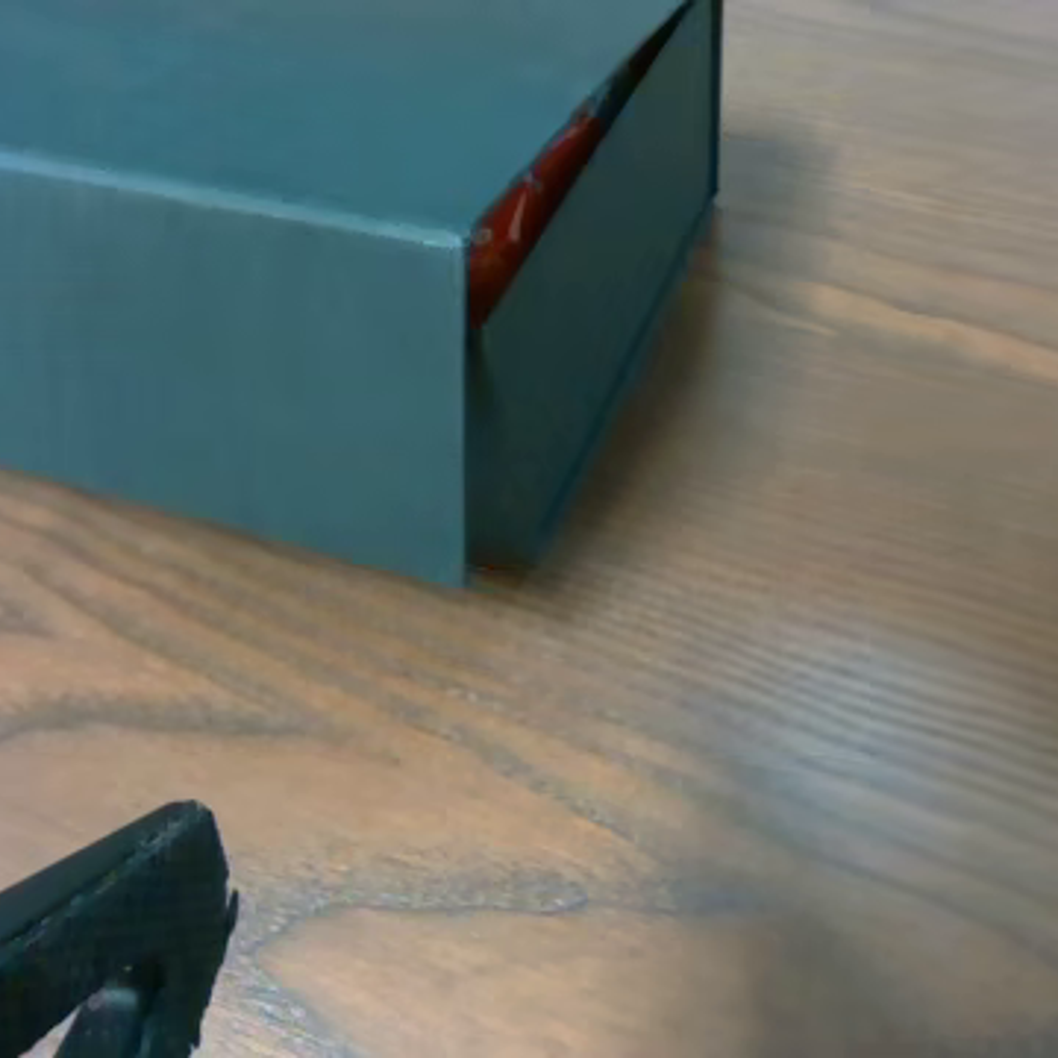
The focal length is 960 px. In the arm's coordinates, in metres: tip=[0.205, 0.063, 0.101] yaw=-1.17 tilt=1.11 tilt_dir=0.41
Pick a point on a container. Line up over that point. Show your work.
Container: pixel (183, 265)
Going straight down, the gripper lands: below the picture
Error right in the picture ≈ -0.101 m
Error up in the picture ≈ 0.129 m
Picture right, in the arm's axes = (cos(yaw), sin(yaw)) = (cos(-1.17), sin(-1.17)) = (0.390, -0.921)
Picture up, in the arm's axes = (-sin(yaw), cos(yaw)) = (0.921, 0.390)
Move = error right · picture right + error up · picture up = -0.101 · (0.390, -0.921) + 0.129 · (0.921, 0.390) = (0.079, 0.143) m
Goal = tip + move = (0.205, 0.063) + (0.079, 0.143) = (0.284, 0.206) m
Length of the move = √(0.079² + 0.143²) = 0.163 m
Lined up already (within 0.02 m)? 0.163 ≥ 0.02, so no
